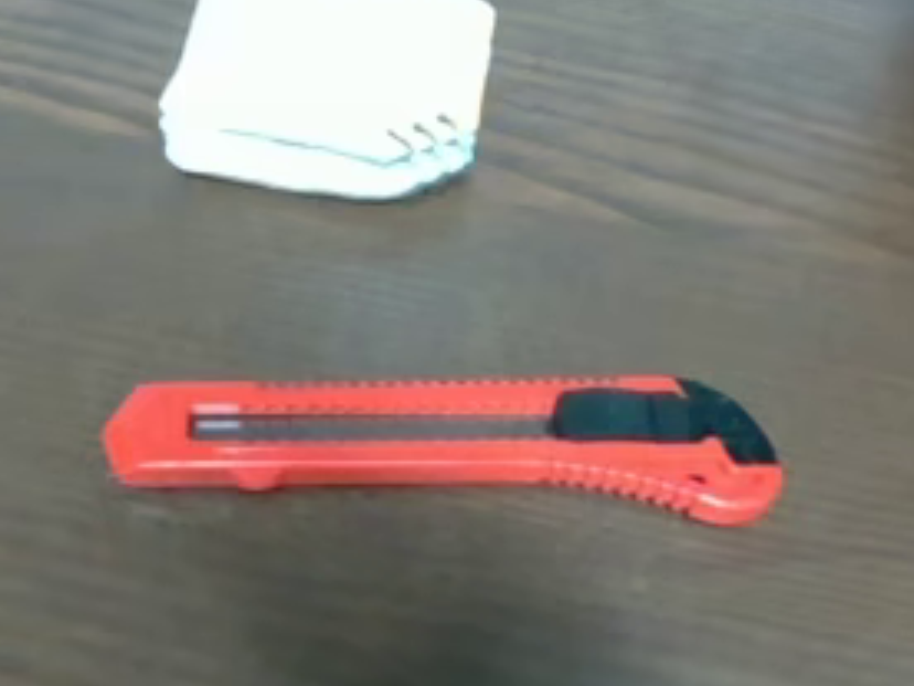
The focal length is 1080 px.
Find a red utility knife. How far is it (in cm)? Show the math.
Position in the image: (654, 439)
Edge pixels: (118, 413), (773, 455)
Size in the image = √((773 - 118)² + (455 - 413)²) = 656 px
Real size ≈ 14.4 cm
Depth = focal length · real size / size in the image = 1080 · 14.4 / 656 = 23.7 cm
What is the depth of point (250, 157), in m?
0.274
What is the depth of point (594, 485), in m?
0.238
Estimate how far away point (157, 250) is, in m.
0.267
